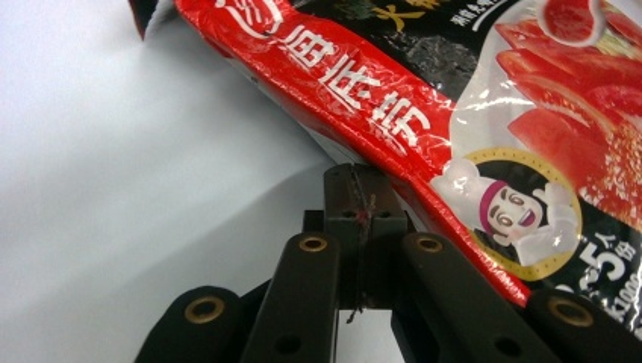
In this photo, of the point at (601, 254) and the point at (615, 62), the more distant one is the point at (615, 62).
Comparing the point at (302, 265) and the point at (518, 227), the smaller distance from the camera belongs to the point at (302, 265).
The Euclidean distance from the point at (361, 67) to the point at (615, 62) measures 9 cm.
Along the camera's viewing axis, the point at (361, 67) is 11 cm out.
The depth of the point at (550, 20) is 12 cm.
